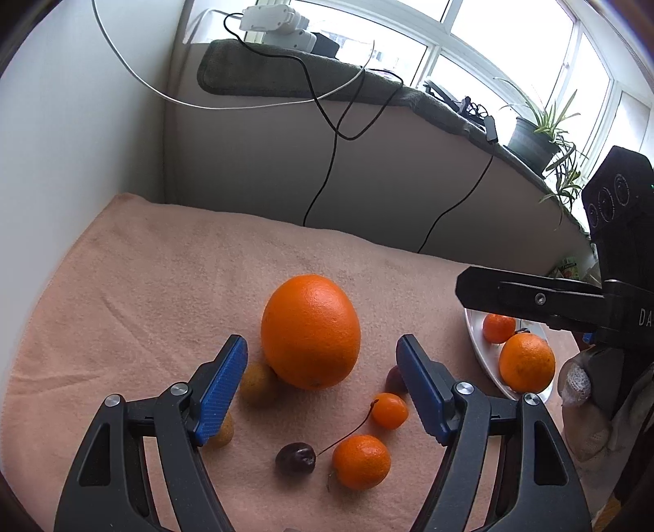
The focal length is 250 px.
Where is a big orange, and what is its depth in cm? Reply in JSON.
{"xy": [310, 322], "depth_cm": 13.5}
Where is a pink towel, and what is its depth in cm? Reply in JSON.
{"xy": [151, 290], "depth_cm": 16.8}
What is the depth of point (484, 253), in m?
0.537
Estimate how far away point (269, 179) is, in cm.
37.1
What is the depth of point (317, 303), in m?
0.142
